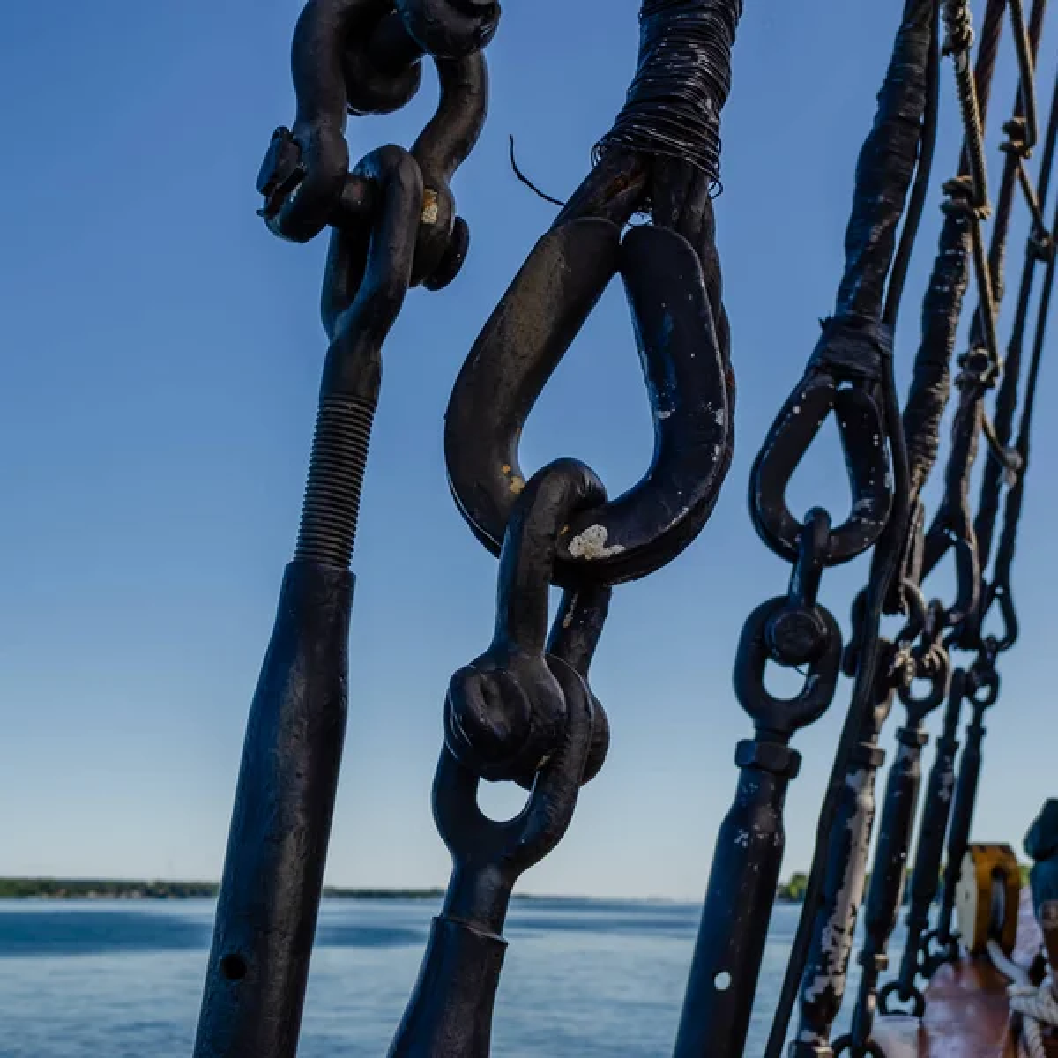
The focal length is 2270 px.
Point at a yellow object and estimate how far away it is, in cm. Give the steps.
Pixel: (988, 898)
Endpoints: (981, 954), (990, 845)
Span in the image = √((990 − 981)² + (954 − 845)²) = 109 px
Real span ≈ 20.0 cm
Depth = focal length × real span ÷ span in the image = 2270 × 20.0 ÷ 109 = 416.5 cm
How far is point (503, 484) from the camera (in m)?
1.685
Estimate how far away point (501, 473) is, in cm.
168.8
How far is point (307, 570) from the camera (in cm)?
167.8
